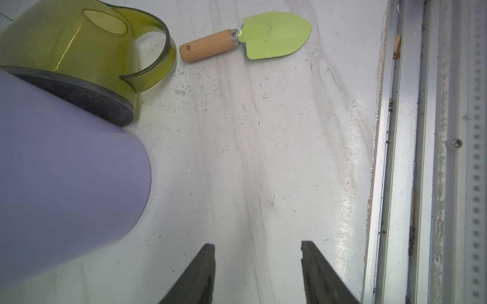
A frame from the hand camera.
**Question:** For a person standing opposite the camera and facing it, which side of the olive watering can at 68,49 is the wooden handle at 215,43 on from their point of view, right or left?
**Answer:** left

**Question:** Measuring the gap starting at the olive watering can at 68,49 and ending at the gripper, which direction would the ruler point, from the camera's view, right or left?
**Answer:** right

